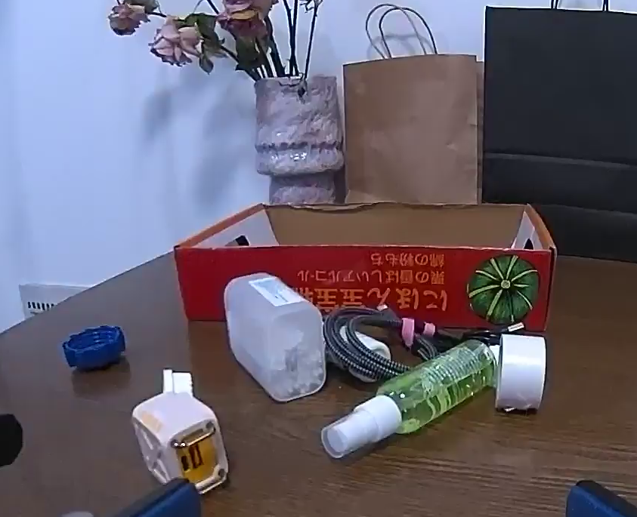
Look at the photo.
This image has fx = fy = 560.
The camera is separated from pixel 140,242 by 117.7 cm.
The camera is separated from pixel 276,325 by 34.8 cm.
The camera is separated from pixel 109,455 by 31.3 cm.
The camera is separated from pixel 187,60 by 79.0 cm.
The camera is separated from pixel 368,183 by 85.8 cm.
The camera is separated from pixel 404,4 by 82.0 cm.
